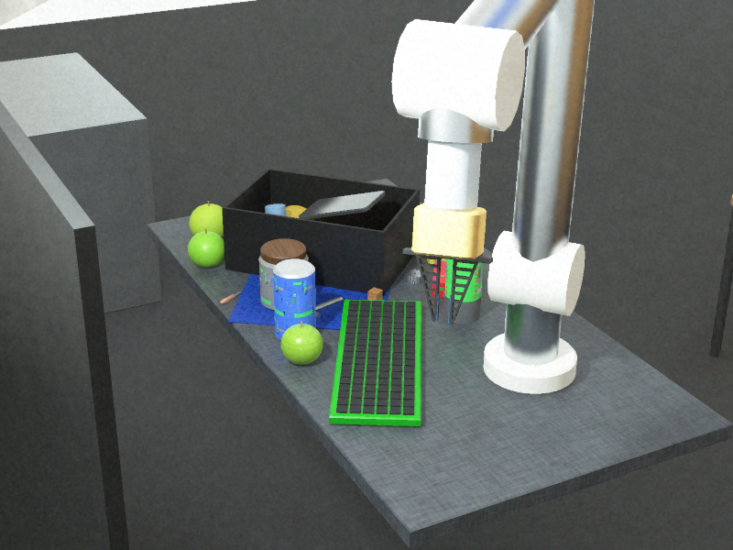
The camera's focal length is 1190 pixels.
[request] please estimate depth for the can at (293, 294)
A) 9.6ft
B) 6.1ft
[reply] B
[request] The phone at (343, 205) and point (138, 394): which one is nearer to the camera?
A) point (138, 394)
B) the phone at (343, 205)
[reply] B
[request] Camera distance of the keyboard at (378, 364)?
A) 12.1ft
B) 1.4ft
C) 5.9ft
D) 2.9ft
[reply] C
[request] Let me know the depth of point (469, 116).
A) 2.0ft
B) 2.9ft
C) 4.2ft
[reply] C
